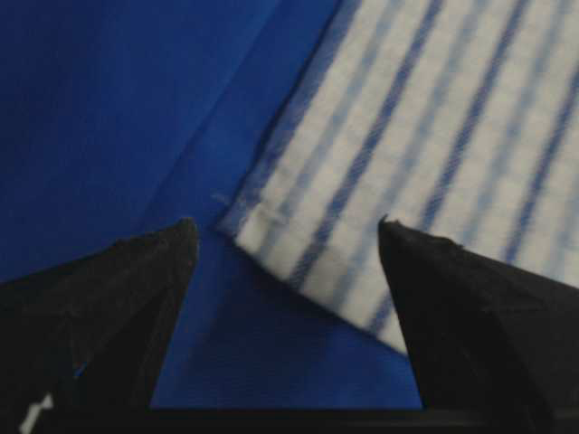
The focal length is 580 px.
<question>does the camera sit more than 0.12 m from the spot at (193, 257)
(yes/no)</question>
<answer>Yes</answer>
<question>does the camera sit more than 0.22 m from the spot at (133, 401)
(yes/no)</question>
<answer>No</answer>
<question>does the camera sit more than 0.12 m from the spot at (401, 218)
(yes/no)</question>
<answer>Yes</answer>
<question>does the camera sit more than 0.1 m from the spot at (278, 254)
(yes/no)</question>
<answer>Yes</answer>
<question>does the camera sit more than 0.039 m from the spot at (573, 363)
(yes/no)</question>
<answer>Yes</answer>
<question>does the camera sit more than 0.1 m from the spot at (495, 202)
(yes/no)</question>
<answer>Yes</answer>
